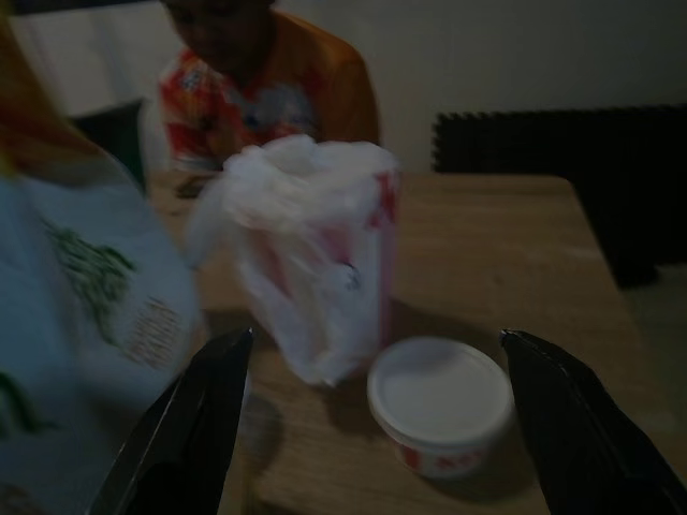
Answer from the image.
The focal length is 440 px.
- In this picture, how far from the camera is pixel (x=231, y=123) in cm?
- 82.9 cm.
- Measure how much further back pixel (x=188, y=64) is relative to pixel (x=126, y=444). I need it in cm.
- 75.3 cm.
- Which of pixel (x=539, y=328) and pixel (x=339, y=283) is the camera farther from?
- Pixel (x=539, y=328).
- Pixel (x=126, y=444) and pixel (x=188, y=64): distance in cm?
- 88.5 cm.
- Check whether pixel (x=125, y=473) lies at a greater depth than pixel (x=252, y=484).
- No.
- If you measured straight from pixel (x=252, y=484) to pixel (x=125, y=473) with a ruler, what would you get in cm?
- 22.5 cm.
